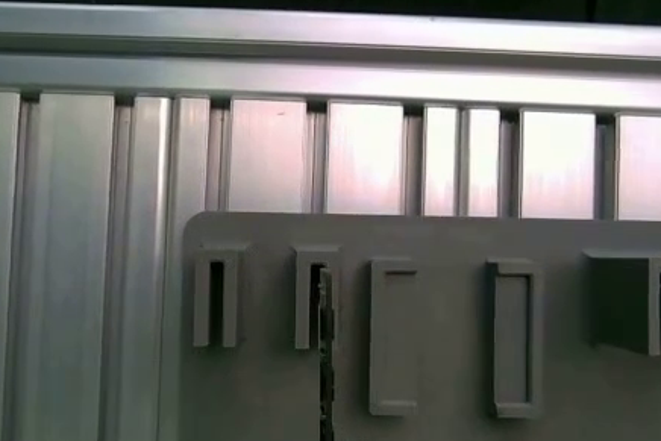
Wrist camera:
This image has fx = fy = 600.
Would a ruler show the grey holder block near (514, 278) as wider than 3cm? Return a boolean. false
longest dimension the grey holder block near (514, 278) about 5.9cm
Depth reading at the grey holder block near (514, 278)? about 22.8cm
